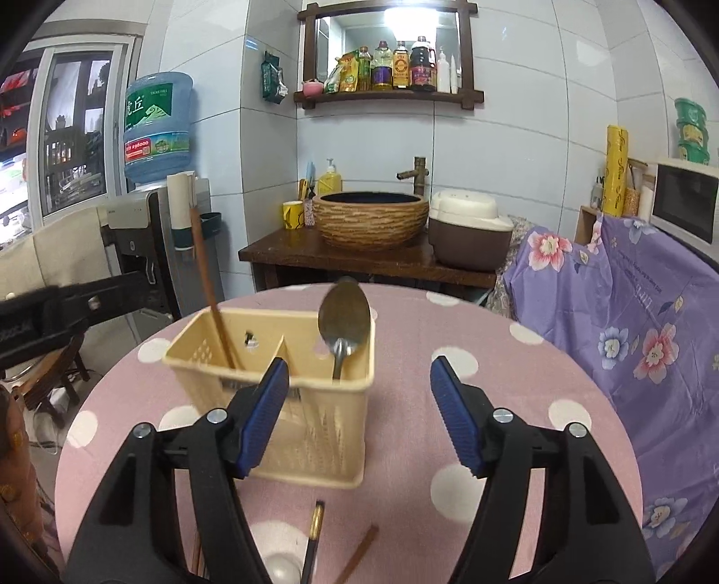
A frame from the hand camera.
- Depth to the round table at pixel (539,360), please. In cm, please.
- It's 36.6cm away.
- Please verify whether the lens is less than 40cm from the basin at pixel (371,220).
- No.
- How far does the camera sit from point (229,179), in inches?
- It's 32.4in away.
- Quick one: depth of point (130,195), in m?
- Roughly 0.623m from the viewpoint.
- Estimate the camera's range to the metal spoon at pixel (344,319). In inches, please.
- About 7.6in from the camera.
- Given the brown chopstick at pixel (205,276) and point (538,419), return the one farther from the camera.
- Point (538,419) is further.
